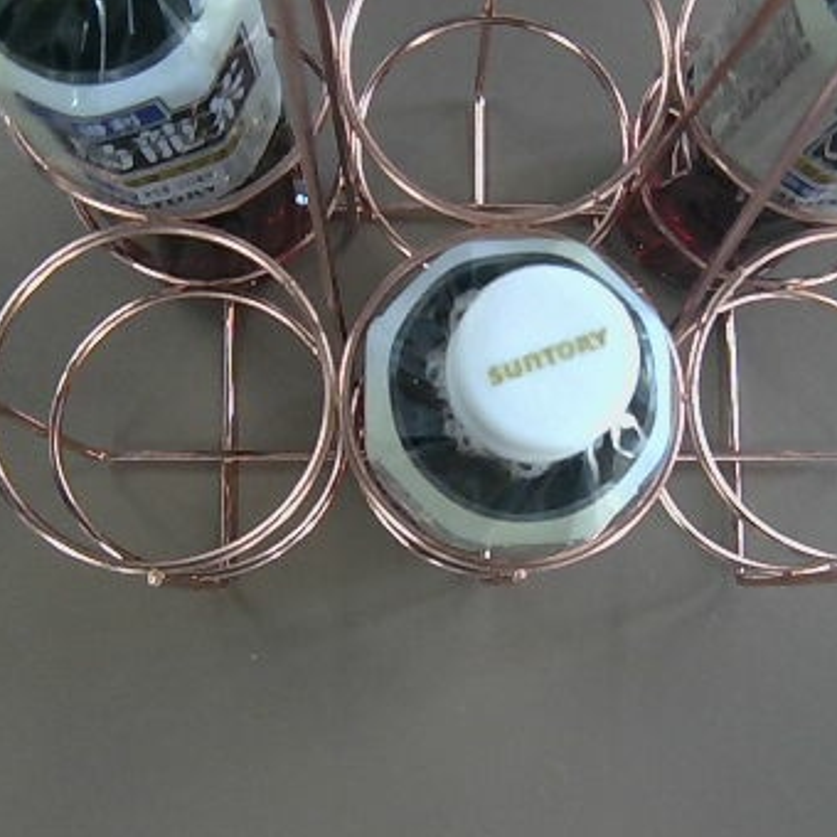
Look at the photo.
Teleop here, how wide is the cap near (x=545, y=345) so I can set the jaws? 2.9 cm
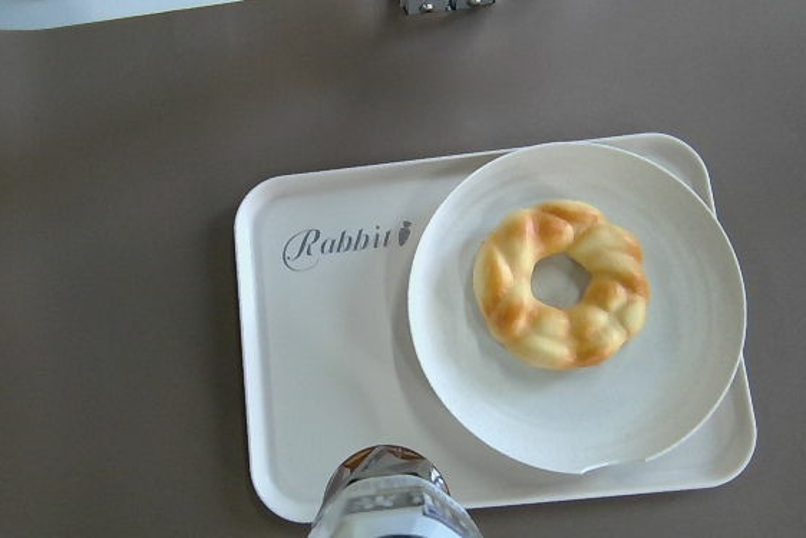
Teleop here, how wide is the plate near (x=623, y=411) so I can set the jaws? 20.1 cm
